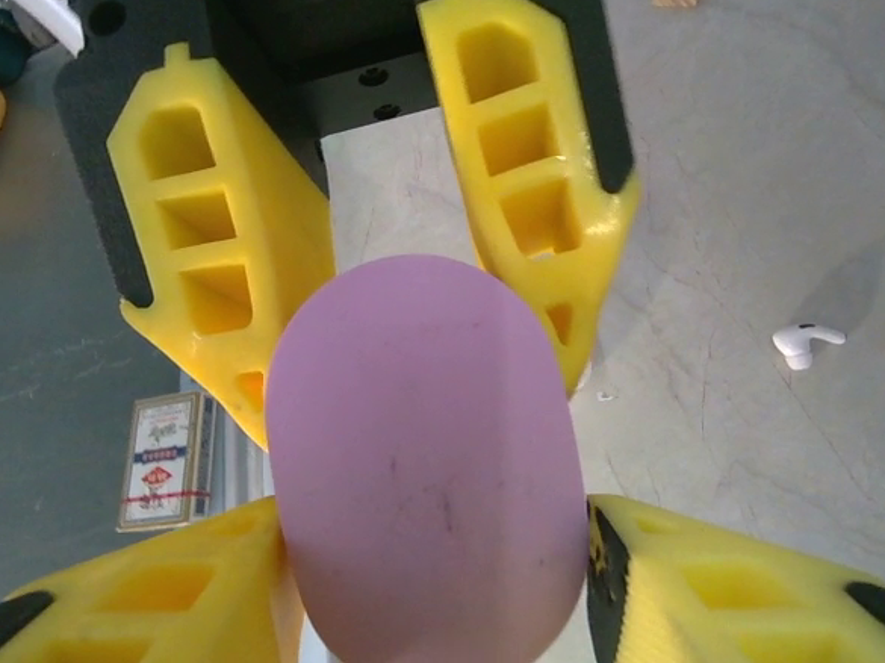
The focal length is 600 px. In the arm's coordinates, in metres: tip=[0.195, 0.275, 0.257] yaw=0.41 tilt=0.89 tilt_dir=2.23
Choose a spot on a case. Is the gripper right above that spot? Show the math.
Case: at (430, 483)
Going straight down, the gripper lands at: (447, 527)
Gap right in the picture ≈ 0.004 m
Gap up in the picture ≈ 0.004 m
Picture right, in the arm's axes = (cos(yaw), sin(yaw)) = (cos(0.41), sin(0.41)) = (0.917, 0.399)
Picture up, in the arm's axes = (-sin(yaw), cos(yaw)) = (-0.399, 0.917)
Move = gap right × picture right + gap up × picture up = 0.004 × (0.917, 0.399) + 0.004 × (-0.399, 0.917) = (0.002, 0.005) m
Target = tip + move = (0.195, 0.275) + (0.002, 0.005) = (0.197, 0.280) m
Length of the move = √(0.002² + 0.005²) = 0.005 m
Lined up (within 0.02 m)? 0.005 < 0.02, so yes
